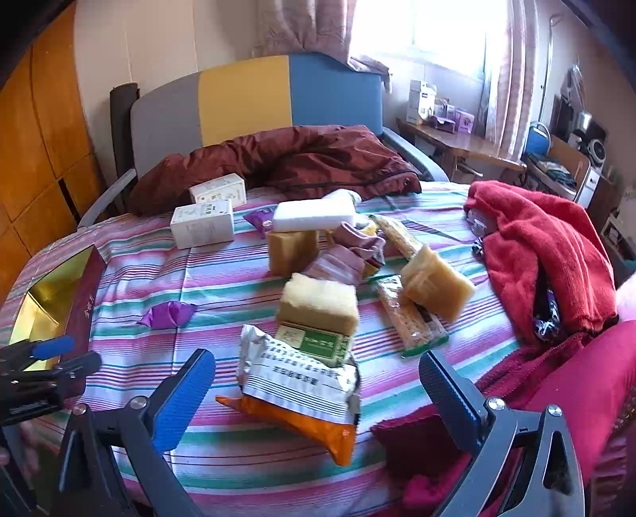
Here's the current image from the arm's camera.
The real-world distance between point (239, 460) and the yellow sponge block at (318, 304) is approximately 15.6 centimetres.
The distance between the lens and the green-labelled wrapper at (318, 342) is 20.0 centimetres.
The distance from the camera to the striped bedsheet at (222, 286) minus the distance to the silver-and-orange snack packet at (302, 393) comes out to 13.2 centimetres.
From the viewpoint of this photo, the yellow sponge block at (318, 304) is 20.6 centimetres away.
Measured point to point, the silver-and-orange snack packet at (302, 393) and the striped bedsheet at (222, 286) are 18.1 centimetres apart.
The distance from point (403, 166) to the green-labelled wrapper at (318, 342) is 35.6 centimetres.
The purple wrapped sweet at (167, 314) has a depth from the camera of 24.2 centimetres.
Along the camera's viewing axis, point (353, 261) is 26.4 centimetres out.
